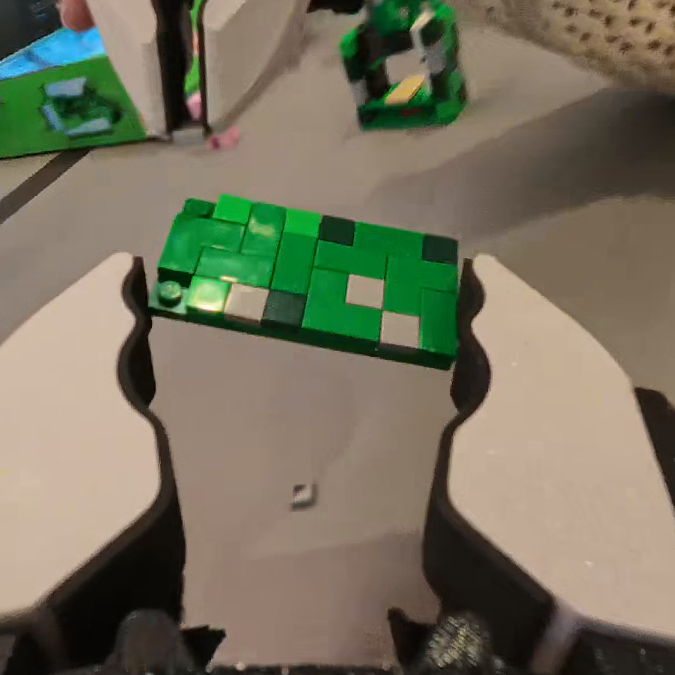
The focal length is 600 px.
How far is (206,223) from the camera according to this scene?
0.131m

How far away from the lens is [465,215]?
0.292 metres

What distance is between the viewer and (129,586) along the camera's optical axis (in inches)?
2.76

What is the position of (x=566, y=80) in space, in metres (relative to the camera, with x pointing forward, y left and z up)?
(0.368, -0.138, 0.159)

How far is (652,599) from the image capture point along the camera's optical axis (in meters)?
0.067

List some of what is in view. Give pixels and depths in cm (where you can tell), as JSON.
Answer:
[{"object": "green box", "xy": [48, 110], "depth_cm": 52.9}, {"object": "partly built green model", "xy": [405, 63]}, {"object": "flat green plate", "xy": [304, 281], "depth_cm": 12.8}]

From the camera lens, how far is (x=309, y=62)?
1.797 feet

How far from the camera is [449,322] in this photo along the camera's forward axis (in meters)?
0.128

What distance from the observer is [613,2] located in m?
0.228

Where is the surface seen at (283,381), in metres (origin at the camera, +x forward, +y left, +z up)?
(0.243, 0.023, -0.016)

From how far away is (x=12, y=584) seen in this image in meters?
0.063
